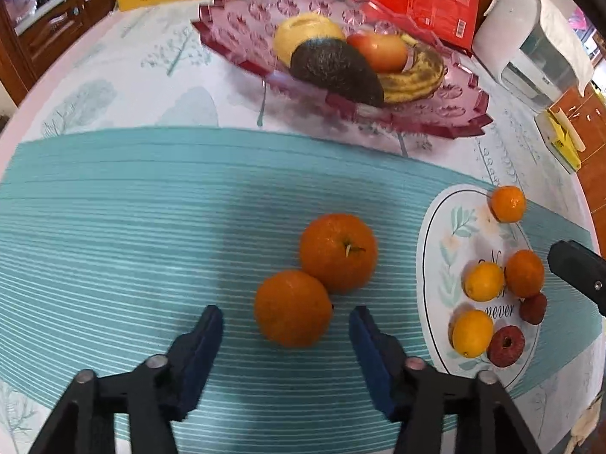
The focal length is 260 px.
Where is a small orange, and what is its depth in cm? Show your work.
Pixel: (292, 305)
Endpoints: (256, 292), (328, 324)
Apparent span = √((328 - 256)² + (324 - 292)²) = 79 px
Actual span ≈ 3.8 cm
Distance from the camera = focal length · actual span / apparent span = 260 · 3.8 / 79 = 12.5 cm
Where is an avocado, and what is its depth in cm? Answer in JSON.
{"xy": [327, 62], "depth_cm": 14.6}
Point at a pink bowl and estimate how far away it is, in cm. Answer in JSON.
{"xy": [237, 26], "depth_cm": 18.2}
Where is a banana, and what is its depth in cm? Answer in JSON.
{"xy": [415, 84], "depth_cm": 18.3}
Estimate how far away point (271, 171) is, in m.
0.179
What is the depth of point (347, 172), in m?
0.188
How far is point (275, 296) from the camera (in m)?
0.119
